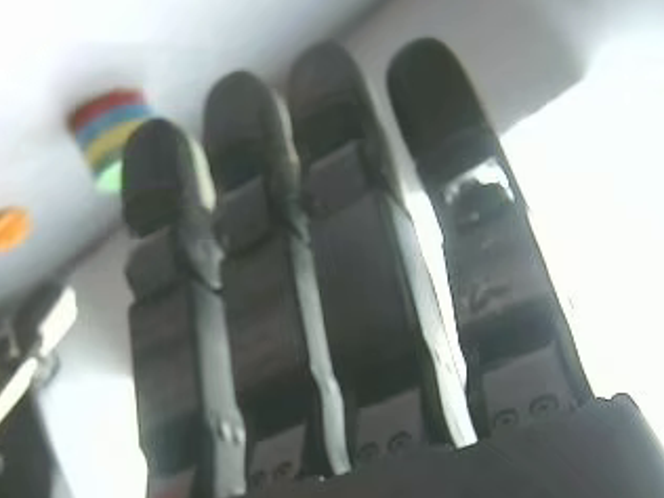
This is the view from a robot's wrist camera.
| camera range to pixel (74, 465) | 62.5 cm |
| pixel (106, 440) z-depth | 61.5 cm |
| farther item, pixel (553, 9) vs pixel (53, 36) | Pixel (553, 9) |
| camera proximity pixel (139, 19) vs pixel (602, 57) | Pixel (139, 19) |
| sensor-to-pixel (68, 28) distance | 28.3 cm |
| measured distance pixel (139, 19) to pixel (68, 28) | 3.4 cm |
